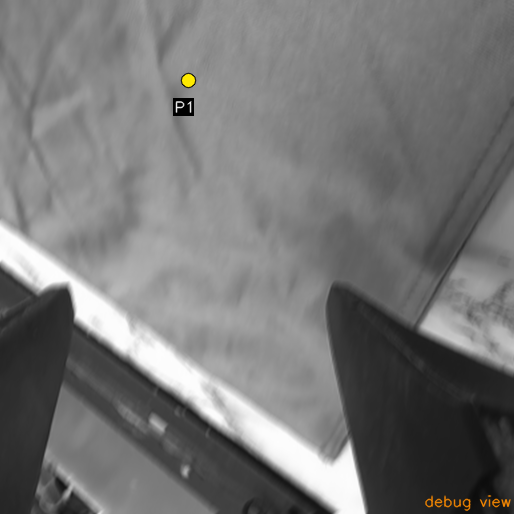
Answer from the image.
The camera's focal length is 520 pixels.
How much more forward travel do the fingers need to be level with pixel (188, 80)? ~7.1 centimeters
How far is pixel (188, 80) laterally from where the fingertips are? left by 0.4 centimeters
